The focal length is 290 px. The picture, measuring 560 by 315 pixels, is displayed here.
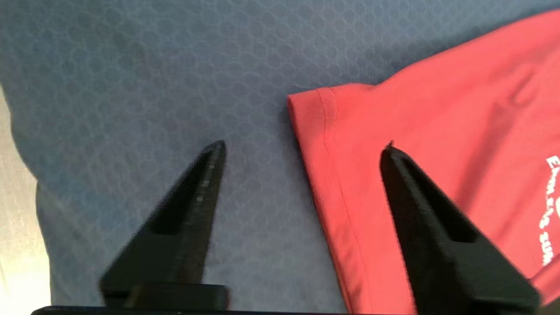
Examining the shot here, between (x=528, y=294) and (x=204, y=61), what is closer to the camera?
(x=528, y=294)

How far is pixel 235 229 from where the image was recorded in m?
0.137

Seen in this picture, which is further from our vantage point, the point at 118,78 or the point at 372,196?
the point at 372,196

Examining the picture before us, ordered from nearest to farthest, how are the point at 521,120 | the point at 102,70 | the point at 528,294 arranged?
the point at 528,294 < the point at 102,70 < the point at 521,120

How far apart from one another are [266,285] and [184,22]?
0.429ft

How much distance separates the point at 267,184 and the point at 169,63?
69 mm

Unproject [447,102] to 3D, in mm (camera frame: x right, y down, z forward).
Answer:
(104, -37, 177)

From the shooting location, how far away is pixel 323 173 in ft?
0.484

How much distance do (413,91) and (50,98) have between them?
0.177 meters

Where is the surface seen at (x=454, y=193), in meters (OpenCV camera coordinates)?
(0.119, 0.022, 0.193)

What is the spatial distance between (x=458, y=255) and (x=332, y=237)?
0.086 m

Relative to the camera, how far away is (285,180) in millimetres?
144

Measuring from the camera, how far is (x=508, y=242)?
0.710 feet

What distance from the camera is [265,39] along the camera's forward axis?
132mm

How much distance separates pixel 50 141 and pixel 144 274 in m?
0.085

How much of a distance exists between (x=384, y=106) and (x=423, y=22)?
0.186ft

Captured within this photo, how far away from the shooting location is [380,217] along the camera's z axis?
0.167 meters

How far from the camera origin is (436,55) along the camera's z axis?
16.9 cm

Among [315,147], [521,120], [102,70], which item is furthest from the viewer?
[521,120]

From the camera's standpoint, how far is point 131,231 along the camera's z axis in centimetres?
12.5

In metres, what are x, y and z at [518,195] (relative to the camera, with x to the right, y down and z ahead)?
(0.181, 0.026, 0.214)

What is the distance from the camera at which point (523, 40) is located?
19.5cm

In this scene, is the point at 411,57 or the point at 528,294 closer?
the point at 528,294
